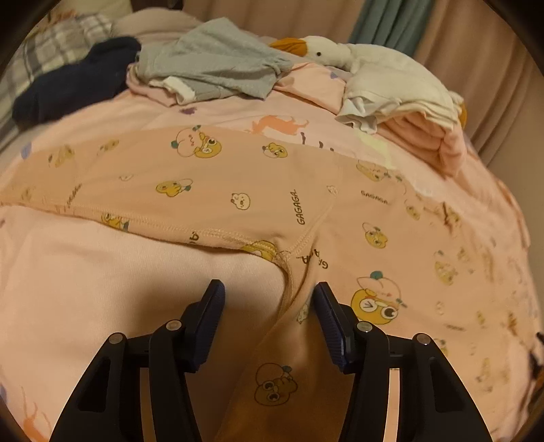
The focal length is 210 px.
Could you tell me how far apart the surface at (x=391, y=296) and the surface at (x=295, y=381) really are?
around 89 mm
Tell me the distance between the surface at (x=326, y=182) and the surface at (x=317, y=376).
around 161 mm
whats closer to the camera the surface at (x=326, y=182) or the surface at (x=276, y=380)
the surface at (x=276, y=380)
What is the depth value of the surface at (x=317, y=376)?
around 87 mm
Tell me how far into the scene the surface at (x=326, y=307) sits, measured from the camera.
around 91 mm
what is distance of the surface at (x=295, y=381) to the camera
around 84 mm
